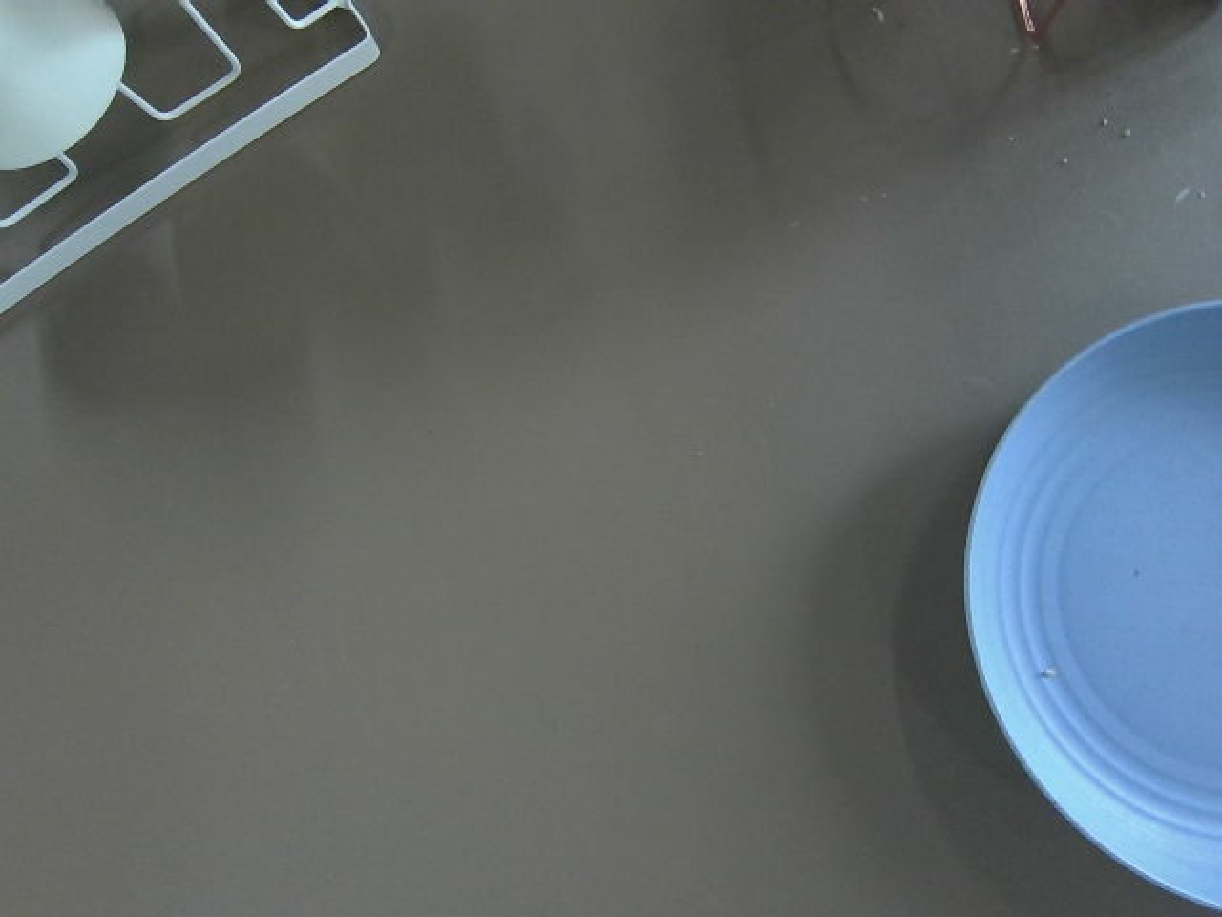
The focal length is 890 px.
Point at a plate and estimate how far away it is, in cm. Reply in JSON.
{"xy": [1096, 516], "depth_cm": 35.3}
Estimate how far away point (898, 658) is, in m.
0.355
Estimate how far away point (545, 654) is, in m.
0.363
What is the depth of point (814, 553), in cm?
36.2
